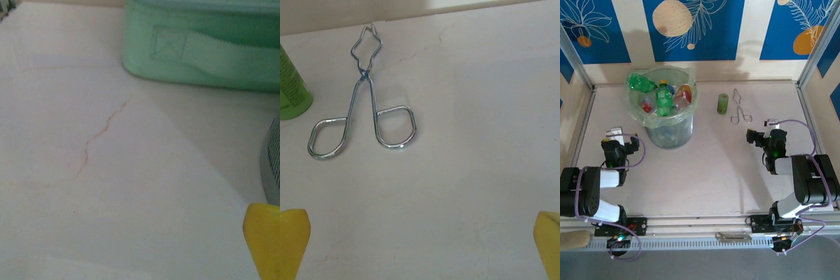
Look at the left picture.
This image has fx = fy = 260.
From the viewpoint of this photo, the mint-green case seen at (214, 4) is 0.207 metres away.
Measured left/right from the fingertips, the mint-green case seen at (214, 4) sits 0.082 metres right.
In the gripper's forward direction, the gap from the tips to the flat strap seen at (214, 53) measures 0.163 metres.
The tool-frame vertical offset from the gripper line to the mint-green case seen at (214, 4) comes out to 0.068 metres up.
